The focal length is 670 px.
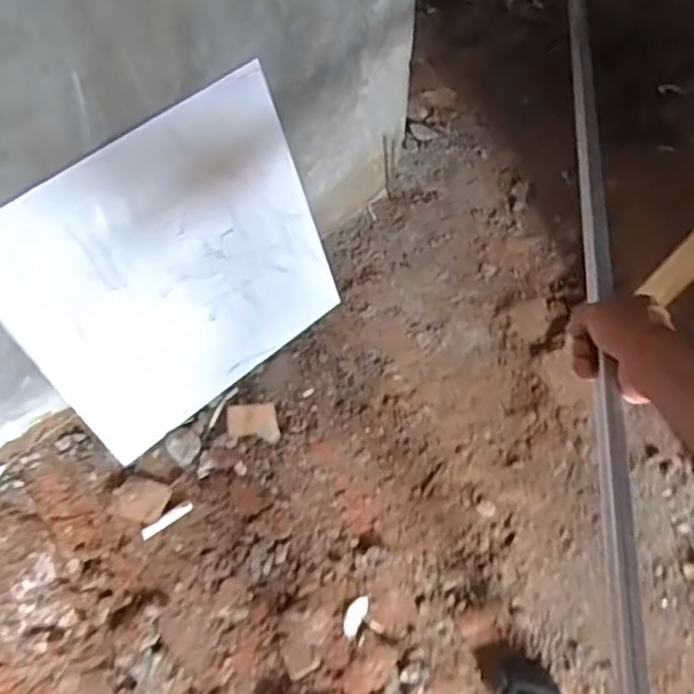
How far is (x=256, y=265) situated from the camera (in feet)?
4.345

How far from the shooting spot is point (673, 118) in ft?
6.206

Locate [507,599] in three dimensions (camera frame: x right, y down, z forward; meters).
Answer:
(0.302, 0.476, 1.272)

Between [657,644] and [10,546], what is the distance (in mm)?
1219

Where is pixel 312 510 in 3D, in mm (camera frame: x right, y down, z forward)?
(-70, 328, 1350)

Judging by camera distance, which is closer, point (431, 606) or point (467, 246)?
point (431, 606)

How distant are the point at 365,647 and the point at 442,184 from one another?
108.9 cm

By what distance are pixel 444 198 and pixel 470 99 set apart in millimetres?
425

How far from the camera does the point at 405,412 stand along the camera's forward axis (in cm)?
144.2

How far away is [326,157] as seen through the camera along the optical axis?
4.739 ft

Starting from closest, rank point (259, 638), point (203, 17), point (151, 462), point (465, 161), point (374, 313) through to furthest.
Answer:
point (203, 17) → point (259, 638) → point (151, 462) → point (374, 313) → point (465, 161)

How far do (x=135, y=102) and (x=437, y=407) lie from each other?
836mm

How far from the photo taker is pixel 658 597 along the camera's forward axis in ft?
4.101

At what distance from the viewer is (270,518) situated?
133.5 cm

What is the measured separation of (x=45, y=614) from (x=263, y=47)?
3.558ft

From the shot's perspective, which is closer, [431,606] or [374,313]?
[431,606]

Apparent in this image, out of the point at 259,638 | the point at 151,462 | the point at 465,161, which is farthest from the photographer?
the point at 465,161

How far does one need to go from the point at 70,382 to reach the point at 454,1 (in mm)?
1626

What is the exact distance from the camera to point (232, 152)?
46.46 inches

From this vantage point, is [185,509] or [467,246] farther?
[467,246]

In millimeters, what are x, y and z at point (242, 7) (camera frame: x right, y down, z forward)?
(-161, -524, 1040)

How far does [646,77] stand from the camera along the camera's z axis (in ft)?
6.315

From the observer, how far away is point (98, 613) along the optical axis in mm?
1254
